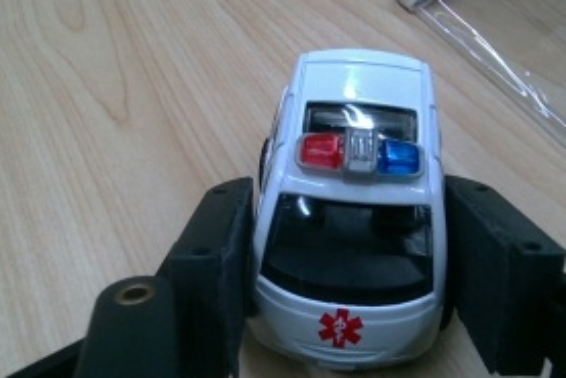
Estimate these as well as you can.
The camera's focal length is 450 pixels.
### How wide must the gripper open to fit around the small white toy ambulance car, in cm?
3.3 cm

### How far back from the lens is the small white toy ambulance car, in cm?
7.6 cm

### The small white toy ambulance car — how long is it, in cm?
6.1 cm

